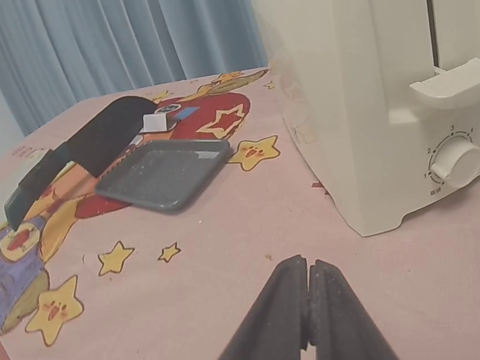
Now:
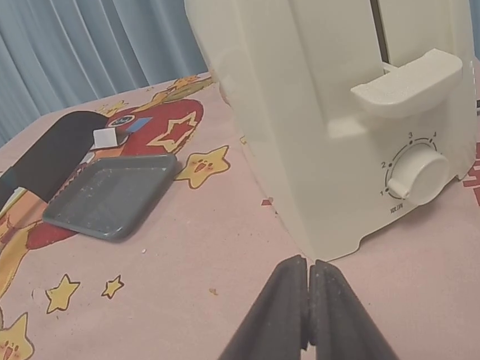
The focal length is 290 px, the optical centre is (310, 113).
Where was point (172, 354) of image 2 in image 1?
[228, 310]
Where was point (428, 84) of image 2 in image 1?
[471, 84]
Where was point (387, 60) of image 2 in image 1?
[437, 65]
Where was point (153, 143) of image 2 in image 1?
[202, 129]
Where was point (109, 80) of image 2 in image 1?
[147, 71]
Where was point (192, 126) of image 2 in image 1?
[240, 117]
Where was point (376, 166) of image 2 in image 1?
[423, 151]
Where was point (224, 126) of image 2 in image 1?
[272, 118]
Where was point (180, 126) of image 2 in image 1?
[228, 116]
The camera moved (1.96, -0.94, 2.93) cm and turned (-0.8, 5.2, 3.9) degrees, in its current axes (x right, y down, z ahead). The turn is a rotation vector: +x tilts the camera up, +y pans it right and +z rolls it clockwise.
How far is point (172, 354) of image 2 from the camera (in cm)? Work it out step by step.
Same point in image 1: (228, 310)
Lens distortion: too large to triangulate
Depth ≈ 12.0 cm
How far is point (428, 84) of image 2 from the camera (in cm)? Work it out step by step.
Same point in image 1: (471, 84)
Lens distortion: too large to triangulate
Depth ≈ 10.7 cm
